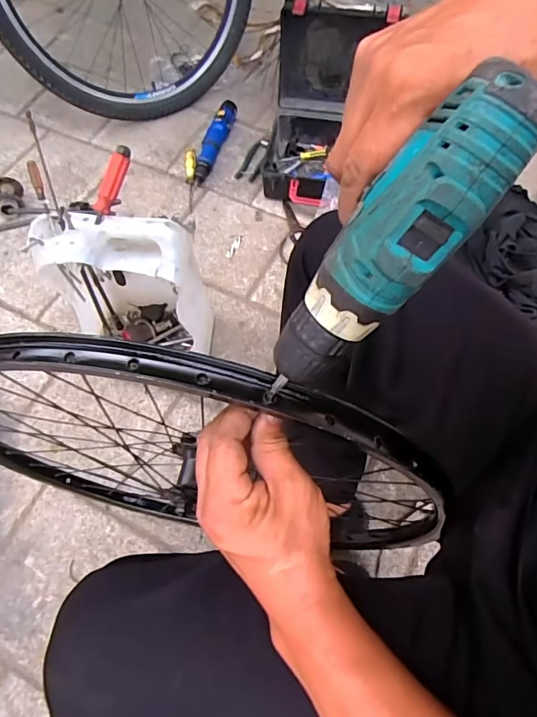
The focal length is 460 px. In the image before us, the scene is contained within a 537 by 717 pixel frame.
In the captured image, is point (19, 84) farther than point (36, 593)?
Yes

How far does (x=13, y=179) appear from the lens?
3.621ft

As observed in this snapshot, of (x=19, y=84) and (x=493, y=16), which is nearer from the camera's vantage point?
(x=493, y=16)

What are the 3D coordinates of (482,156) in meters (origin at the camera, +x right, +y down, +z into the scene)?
(0.091, -0.086, 0.198)

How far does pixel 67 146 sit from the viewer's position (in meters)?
1.196

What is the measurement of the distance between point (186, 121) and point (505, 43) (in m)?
1.135

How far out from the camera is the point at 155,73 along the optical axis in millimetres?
1276

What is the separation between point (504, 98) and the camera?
187 mm

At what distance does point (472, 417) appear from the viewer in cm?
49.4

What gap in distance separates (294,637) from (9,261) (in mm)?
1031

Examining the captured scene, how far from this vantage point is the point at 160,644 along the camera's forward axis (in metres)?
0.301

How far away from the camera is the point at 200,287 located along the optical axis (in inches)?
31.48

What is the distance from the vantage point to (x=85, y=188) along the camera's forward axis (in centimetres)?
113.0

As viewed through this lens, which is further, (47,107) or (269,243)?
(47,107)

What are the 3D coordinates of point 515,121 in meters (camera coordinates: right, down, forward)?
(0.101, -0.097, 0.190)

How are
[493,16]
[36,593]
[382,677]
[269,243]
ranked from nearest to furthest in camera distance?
[493,16] < [382,677] < [36,593] < [269,243]

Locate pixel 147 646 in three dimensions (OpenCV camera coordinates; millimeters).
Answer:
(-78, 186, 300)

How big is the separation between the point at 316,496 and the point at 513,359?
0.292m

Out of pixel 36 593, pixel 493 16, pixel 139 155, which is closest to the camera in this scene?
pixel 493 16

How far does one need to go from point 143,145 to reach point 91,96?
0.508ft

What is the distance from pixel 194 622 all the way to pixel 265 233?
91.1 cm

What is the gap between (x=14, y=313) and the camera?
976 mm

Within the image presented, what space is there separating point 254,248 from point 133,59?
0.643 m
